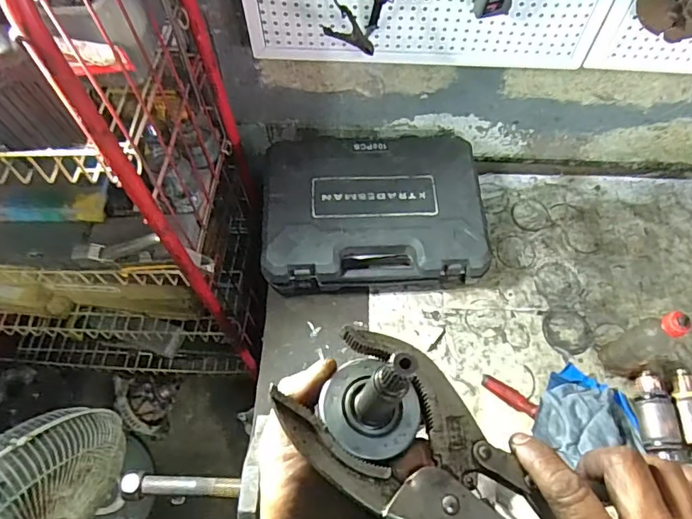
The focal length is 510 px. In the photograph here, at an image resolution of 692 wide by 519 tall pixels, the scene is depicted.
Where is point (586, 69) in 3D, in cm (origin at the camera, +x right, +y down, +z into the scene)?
(38.7, -30.7, 80.7)

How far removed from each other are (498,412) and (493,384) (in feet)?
0.138

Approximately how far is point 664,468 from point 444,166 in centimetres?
68.3

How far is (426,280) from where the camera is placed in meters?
0.838

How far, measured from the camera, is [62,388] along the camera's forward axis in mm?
1231

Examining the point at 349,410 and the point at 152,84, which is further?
the point at 152,84

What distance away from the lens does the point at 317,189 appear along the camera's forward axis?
0.880m

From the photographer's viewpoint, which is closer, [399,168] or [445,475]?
[445,475]

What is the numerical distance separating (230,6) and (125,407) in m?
0.910

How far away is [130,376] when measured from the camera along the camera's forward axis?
4.172ft

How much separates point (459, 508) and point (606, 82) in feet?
2.633

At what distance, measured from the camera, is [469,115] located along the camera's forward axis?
3.042 feet

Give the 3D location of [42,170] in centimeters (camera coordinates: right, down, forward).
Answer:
(-32.0, -9.4, 55.9)

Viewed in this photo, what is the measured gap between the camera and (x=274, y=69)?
0.846 meters

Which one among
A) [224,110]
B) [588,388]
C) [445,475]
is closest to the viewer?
[445,475]

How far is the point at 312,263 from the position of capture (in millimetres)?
812

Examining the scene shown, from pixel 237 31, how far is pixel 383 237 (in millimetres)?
392

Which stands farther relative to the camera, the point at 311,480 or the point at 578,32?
the point at 578,32

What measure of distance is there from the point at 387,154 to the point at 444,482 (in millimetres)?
718

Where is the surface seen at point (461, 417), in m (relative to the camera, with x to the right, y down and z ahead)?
(0.069, 0.093, 0.300)

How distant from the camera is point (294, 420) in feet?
0.913

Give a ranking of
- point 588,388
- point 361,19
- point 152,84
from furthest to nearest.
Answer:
point 588,388
point 361,19
point 152,84

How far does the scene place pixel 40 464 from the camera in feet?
2.577
